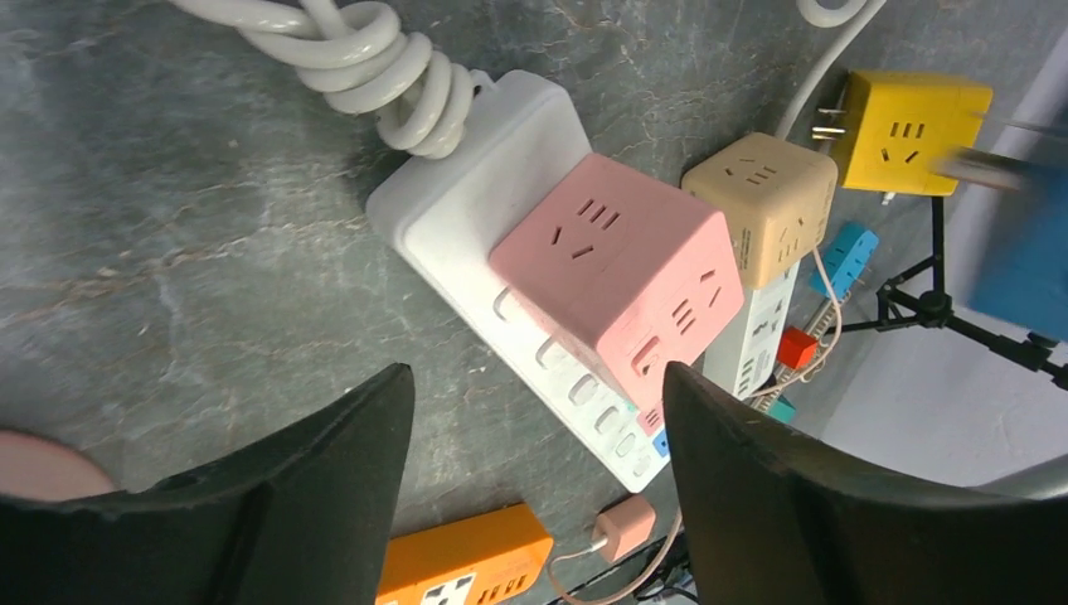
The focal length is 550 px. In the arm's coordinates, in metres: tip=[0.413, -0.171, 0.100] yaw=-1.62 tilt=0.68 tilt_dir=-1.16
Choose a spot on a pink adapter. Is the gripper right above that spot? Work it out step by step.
Pink adapter: at (613, 261)
Going straight down, the gripper lands at: (437, 281)
Error right in the image ≈ 0.040 m
Error up in the image ≈ 0.014 m
Image right, in the arm's axes = (cos(yaw), sin(yaw)) = (cos(-1.62), sin(-1.62)) = (-0.049, -0.999)
Image up, in the arm's axes = (-sin(yaw), cos(yaw)) = (0.999, -0.049)
Move = error right · image right + error up · image up = 0.040 · (-0.049, -0.999) + 0.014 · (0.999, -0.049) = (0.012, -0.041) m
New position = tip + move = (0.413, -0.171) + (0.012, -0.041) = (0.425, -0.212) m
Distance to move = √(0.012² + (-0.041)²) = 0.043 m
Lined up (within 0.02 m)? 0.043 ≥ 0.02, so no
